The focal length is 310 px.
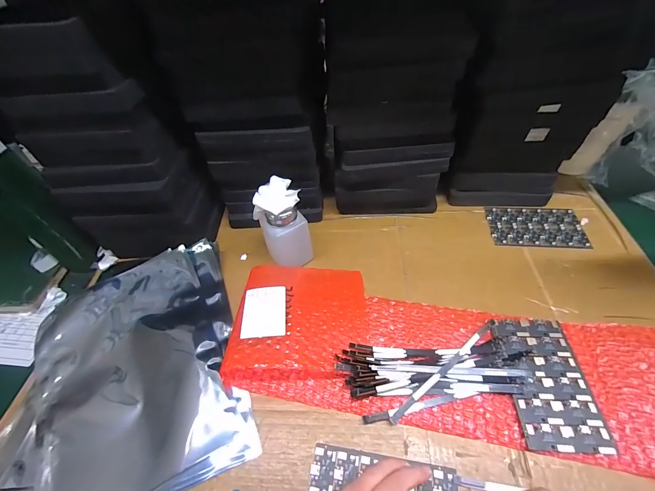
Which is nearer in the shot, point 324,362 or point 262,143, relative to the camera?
point 324,362

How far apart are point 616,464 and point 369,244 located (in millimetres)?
342

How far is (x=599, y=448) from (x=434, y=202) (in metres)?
0.343

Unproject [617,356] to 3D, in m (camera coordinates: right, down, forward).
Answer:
(0.312, 0.120, 0.329)

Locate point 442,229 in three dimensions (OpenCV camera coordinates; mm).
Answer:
(181, -25, 482)

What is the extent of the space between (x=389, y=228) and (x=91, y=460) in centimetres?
45.2

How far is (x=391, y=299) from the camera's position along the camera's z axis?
40.4 cm

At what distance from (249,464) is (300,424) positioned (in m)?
0.059

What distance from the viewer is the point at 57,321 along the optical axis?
0.403 m

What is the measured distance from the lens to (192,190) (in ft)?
1.482

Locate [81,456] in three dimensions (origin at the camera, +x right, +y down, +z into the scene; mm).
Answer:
(-248, 213, 309)

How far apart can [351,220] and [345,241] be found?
4.5cm

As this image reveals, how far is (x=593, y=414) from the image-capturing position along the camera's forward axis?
0.302 metres

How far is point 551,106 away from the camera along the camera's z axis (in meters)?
0.389

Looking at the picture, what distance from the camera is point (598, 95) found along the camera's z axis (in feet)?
1.232

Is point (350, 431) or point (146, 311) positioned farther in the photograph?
point (146, 311)

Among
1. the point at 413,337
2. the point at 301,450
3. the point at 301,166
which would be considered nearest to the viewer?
the point at 301,450

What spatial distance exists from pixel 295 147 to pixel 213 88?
5.04 inches

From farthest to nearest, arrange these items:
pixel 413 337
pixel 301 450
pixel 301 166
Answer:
1. pixel 301 166
2. pixel 413 337
3. pixel 301 450

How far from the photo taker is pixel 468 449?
0.296 meters

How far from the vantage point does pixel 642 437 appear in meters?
0.285

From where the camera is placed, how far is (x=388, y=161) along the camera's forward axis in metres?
0.425

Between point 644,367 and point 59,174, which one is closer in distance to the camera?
point 644,367
